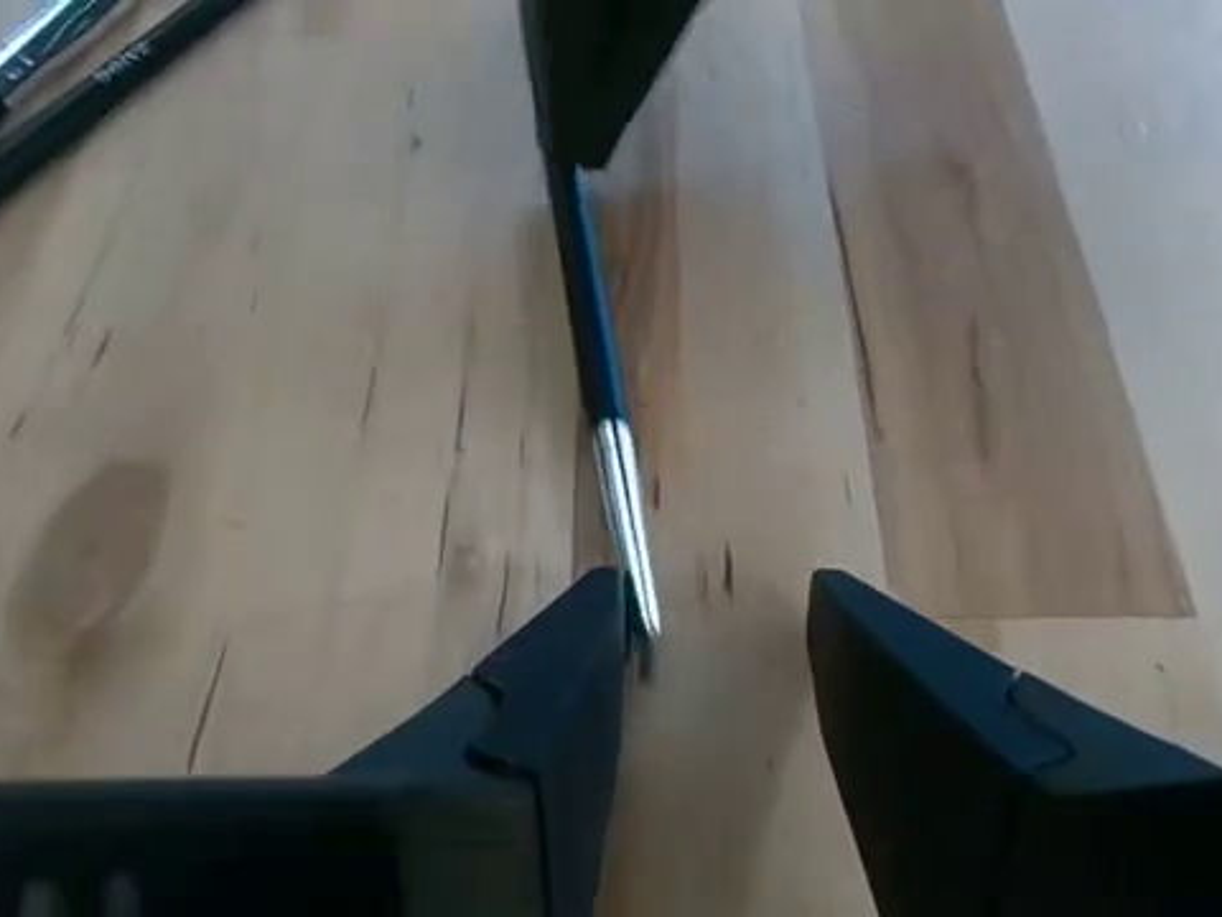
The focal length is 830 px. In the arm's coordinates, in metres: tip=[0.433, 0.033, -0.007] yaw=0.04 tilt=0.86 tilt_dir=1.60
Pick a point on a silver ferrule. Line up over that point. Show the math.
Silver ferrule: pixel (619, 520)
Where the gripper would land: (726, 607)
Error right in the image ≈ -0.015 m
Error up in the image ≈ 0.013 m
Image right, in the arm's axes = (cos(yaw), sin(yaw)) = (cos(0.04), sin(0.04)) = (0.999, 0.040)
Image up, in the arm's axes = (-sin(yaw), cos(yaw)) = (-0.040, 0.999)
Move = error right · image right + error up · image up = -0.015 · (0.999, 0.040) + 0.013 · (-0.040, 0.999) = (-0.016, 0.012) m
Goal = tip + move = (0.433, 0.033) + (-0.016, 0.012) = (0.417, 0.045) m
Length of the move = √((-0.016)² + 0.012²) = 0.02000 m
Already lined up (within 0.02 m)? 0.02000 ≥ 0.02, so no
